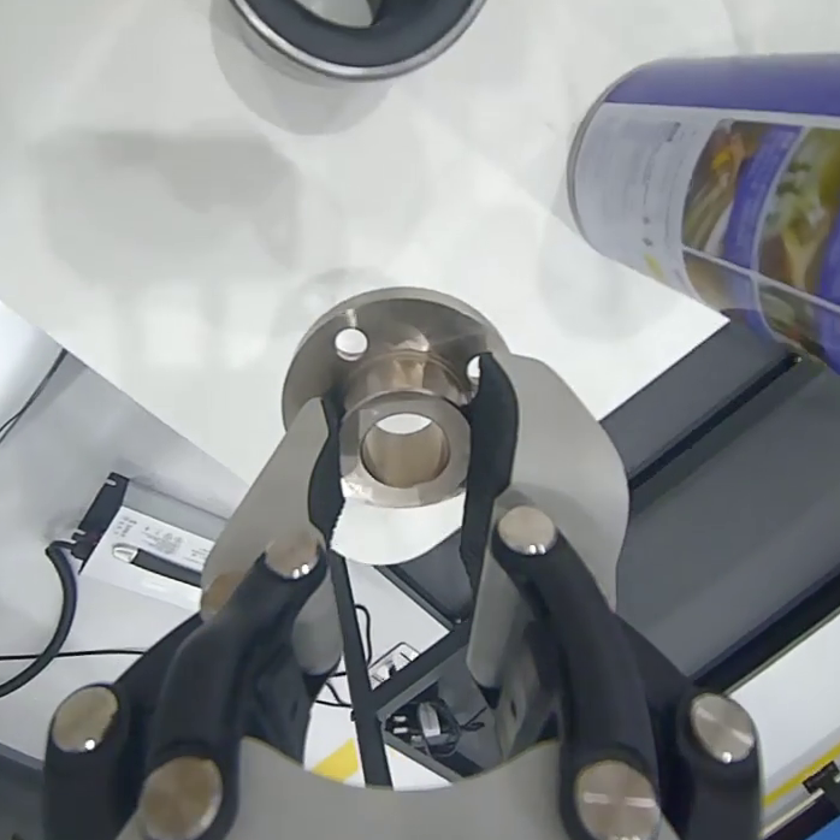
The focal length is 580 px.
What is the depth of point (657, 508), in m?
0.556
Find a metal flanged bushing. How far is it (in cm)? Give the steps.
Location: (390, 352)
Edge pixels: (355, 497), (416, 289)
Span in pixels = sqrt((416 - 355)^2 + (497 - 289)^2) = 217 px
Actual span ≈ 5.0 cm
Distance = focal length * actual span / span in pixels = 580 * 5.0 / 217 = 13.4 cm
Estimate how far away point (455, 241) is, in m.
0.191
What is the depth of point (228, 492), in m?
0.903
